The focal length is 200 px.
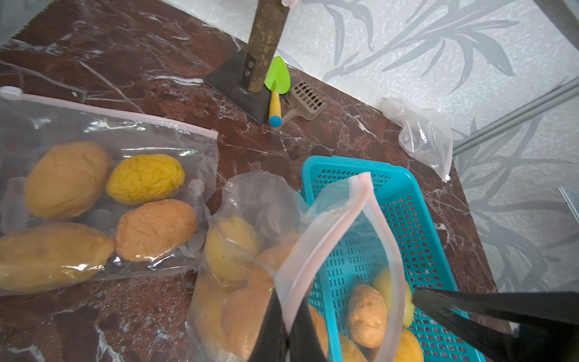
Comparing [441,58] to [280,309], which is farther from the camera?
[441,58]

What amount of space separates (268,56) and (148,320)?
0.419m

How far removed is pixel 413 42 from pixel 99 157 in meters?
0.683

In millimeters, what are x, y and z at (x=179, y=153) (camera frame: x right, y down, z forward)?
(-171, -39, 318)

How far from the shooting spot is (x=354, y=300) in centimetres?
32.5

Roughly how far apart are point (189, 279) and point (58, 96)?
31.0cm

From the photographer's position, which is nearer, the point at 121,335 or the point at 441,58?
the point at 121,335

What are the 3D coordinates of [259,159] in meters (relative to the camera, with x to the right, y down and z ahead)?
(-0.056, -0.037, 0.395)

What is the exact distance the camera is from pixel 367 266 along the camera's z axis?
0.401 metres

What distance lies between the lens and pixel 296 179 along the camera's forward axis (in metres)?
0.414

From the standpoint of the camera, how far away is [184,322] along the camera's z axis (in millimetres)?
255

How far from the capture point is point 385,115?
64.8 centimetres

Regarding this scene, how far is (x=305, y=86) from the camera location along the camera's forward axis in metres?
0.508

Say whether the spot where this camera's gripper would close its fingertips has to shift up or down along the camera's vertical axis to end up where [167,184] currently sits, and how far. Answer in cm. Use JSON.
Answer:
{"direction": "up", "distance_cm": 4.5}

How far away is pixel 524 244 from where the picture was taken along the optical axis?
58.4 cm

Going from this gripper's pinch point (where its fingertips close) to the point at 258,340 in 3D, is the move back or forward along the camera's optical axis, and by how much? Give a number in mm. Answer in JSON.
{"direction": "back", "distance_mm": 31}

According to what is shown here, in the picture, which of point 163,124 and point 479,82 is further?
point 479,82

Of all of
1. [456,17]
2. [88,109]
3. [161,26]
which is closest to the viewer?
[88,109]

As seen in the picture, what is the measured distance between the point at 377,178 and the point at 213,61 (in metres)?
0.413

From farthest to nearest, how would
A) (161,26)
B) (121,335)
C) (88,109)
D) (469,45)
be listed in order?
(469,45) > (161,26) > (88,109) > (121,335)

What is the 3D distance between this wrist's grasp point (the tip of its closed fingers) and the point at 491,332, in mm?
154

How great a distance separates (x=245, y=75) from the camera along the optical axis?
412 mm

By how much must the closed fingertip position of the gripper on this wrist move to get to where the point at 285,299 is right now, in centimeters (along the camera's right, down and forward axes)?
(-0.1, -0.9, -2.0)

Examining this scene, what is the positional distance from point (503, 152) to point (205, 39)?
3.153 ft

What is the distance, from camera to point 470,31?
48.8 cm

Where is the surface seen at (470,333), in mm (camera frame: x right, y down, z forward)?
(124, 98, 138)

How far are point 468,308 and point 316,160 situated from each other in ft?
0.736
